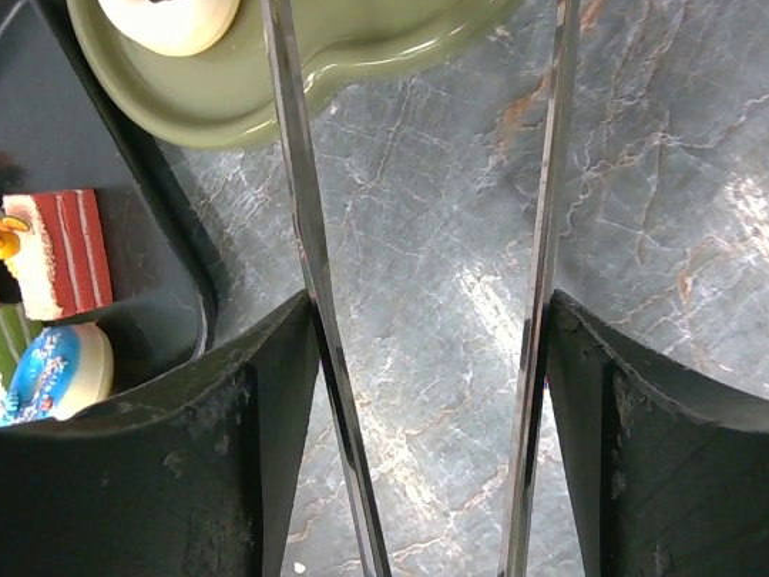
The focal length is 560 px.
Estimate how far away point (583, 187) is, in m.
0.209
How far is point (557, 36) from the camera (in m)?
0.201
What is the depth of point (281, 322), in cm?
11.9
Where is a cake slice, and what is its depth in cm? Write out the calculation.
Pixel: (59, 267)
Edges: (46, 192), (65, 316)
Span in pixels = √((65 − 46)² + (316 − 192)²) = 125 px
Actual span ≈ 6.5 cm
Depth = focal length × actual span / span in pixels = 560 × 6.5 / 125 = 29.1 cm
